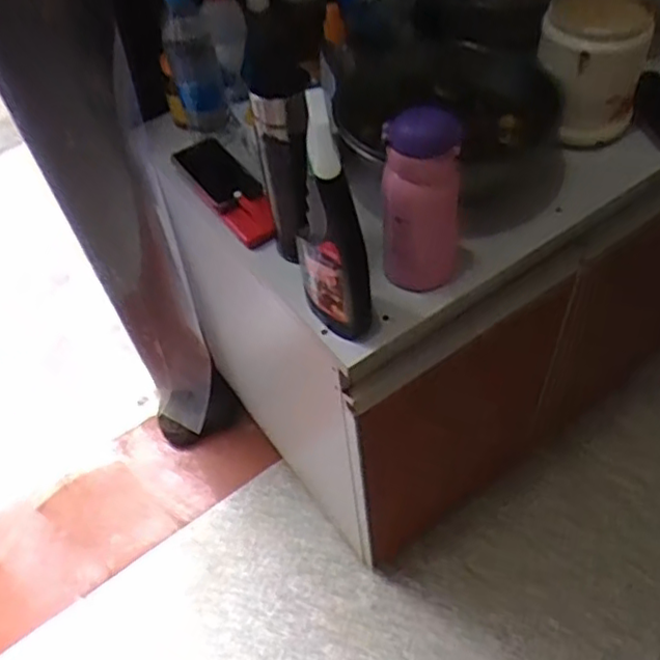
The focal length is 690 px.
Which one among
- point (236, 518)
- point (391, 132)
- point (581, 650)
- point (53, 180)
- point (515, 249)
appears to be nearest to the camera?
point (391, 132)

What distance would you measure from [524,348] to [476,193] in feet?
2.084

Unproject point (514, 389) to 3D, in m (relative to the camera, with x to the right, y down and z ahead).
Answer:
(0.453, 0.147, 1.687)

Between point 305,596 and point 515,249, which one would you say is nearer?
point 515,249

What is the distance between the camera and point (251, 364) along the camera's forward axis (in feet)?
4.151

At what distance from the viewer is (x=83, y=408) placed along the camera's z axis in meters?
1.545

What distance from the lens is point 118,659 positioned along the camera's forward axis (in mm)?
1208

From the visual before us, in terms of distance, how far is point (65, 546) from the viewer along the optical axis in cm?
136.9

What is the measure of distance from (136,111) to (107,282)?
39.5cm

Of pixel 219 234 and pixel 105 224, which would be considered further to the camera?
pixel 105 224

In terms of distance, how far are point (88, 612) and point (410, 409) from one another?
2.957 ft

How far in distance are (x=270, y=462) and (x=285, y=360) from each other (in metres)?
0.322

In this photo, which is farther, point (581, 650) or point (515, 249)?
point (581, 650)

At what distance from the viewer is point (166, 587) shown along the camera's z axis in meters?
1.277

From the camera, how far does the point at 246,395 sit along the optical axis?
4.554 ft

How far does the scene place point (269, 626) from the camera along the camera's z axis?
1.236m

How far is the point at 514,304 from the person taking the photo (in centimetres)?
89.6

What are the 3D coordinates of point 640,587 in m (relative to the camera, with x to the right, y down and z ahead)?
(0.554, 0.459, 1.223)

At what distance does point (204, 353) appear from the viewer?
53.52 inches

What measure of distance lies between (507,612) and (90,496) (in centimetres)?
84.2

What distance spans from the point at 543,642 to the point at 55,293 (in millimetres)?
1461

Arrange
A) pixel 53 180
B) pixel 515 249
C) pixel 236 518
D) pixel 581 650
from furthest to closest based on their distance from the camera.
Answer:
pixel 236 518
pixel 581 650
pixel 53 180
pixel 515 249

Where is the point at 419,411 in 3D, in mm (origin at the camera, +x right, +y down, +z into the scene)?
(236, 214, 1805)
